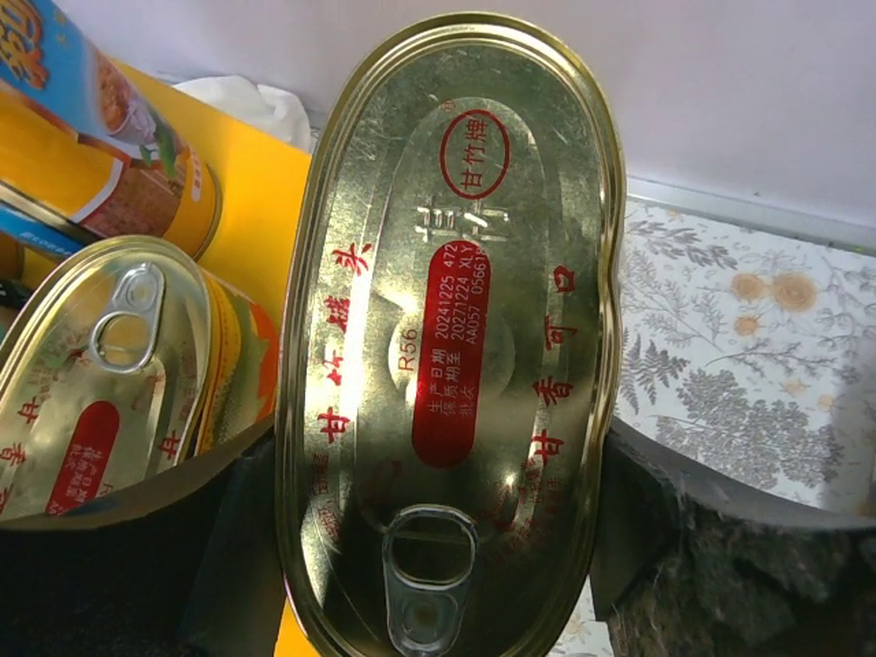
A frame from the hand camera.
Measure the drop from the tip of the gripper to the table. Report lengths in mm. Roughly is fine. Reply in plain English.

I'd estimate 371 mm.

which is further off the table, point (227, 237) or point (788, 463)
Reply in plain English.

Point (227, 237) is higher.

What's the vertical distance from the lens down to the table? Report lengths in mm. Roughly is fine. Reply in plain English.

It's 518 mm up.

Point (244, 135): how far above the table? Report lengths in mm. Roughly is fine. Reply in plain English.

It's 345 mm up.

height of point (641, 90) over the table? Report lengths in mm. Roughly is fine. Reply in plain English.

It's 118 mm up.

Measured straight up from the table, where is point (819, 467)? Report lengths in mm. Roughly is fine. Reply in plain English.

It's 0 mm up.

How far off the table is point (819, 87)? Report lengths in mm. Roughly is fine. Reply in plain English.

It's 152 mm up.

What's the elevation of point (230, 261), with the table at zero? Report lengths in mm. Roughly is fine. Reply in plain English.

Its height is 344 mm.

